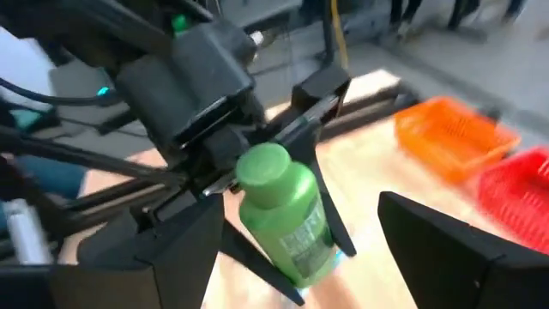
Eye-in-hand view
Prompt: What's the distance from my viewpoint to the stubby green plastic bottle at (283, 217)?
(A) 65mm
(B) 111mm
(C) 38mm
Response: B

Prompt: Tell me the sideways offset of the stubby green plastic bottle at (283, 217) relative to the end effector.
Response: left: 9mm

